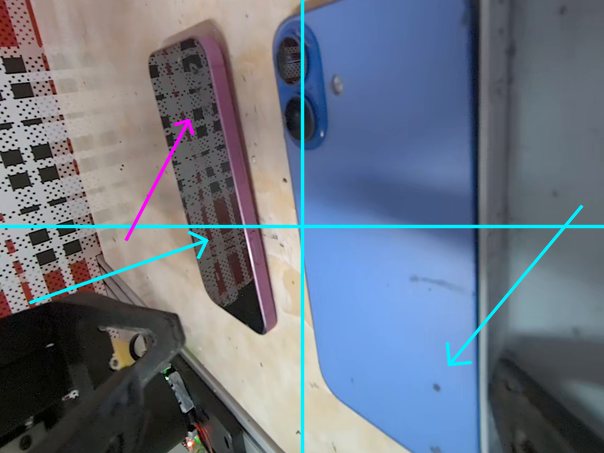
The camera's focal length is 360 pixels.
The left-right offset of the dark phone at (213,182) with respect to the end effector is 5 centimetres to the left.
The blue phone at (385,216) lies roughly 5 centimetres from the fingertips.
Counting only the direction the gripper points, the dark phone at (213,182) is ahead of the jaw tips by 10 centimetres.
